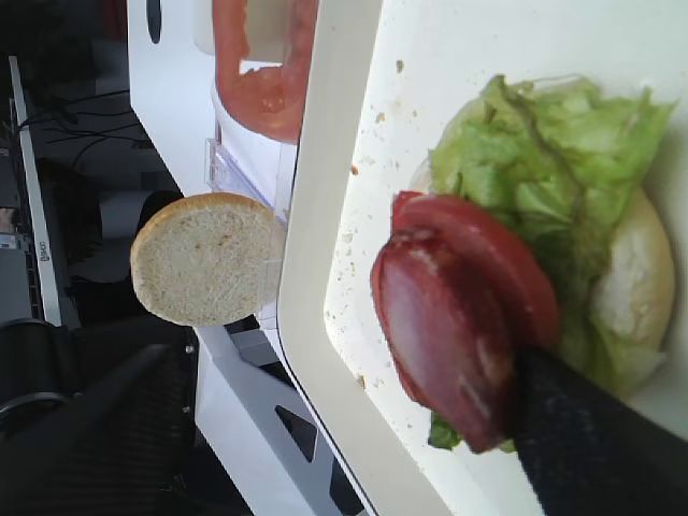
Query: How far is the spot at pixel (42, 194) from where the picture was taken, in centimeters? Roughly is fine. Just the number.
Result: 89
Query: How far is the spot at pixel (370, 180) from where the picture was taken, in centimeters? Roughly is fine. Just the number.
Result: 23
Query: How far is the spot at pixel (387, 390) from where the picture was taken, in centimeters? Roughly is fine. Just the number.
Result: 24
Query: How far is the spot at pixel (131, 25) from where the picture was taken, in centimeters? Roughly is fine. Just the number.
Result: 63
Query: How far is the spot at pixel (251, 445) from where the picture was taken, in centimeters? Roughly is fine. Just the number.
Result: 45
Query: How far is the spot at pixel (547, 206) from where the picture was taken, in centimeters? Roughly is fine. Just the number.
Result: 13
